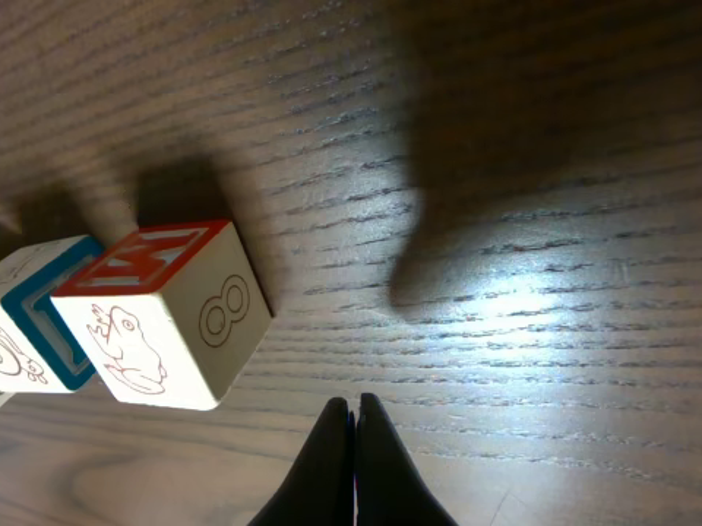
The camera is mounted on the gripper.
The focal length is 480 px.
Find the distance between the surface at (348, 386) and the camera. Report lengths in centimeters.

12.7 centimeters.

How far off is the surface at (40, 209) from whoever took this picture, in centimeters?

12.7 centimeters.

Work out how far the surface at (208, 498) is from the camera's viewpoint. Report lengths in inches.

7.5 inches.

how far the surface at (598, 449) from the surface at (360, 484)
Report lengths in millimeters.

78 millimeters.

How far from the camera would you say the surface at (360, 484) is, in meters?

0.061 meters.

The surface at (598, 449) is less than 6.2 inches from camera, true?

Yes.

